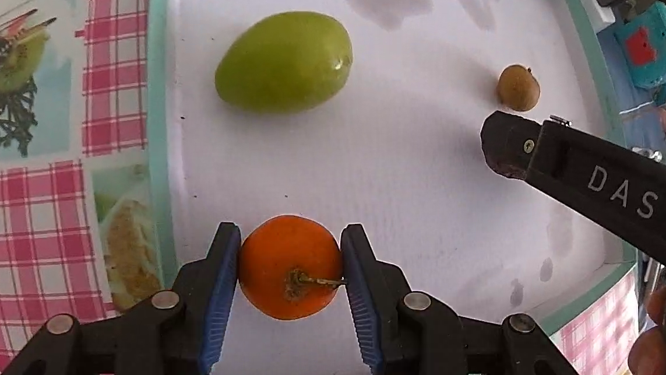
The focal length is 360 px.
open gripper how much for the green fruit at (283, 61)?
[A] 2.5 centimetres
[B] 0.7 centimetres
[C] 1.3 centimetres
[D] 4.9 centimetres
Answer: D
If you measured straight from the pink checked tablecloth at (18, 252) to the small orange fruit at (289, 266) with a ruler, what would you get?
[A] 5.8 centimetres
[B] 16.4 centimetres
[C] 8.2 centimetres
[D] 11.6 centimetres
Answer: D
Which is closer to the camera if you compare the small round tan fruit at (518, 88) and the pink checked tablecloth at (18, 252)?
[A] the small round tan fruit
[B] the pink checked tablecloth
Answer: B
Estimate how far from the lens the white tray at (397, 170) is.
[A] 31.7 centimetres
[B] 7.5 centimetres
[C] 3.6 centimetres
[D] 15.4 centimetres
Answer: D
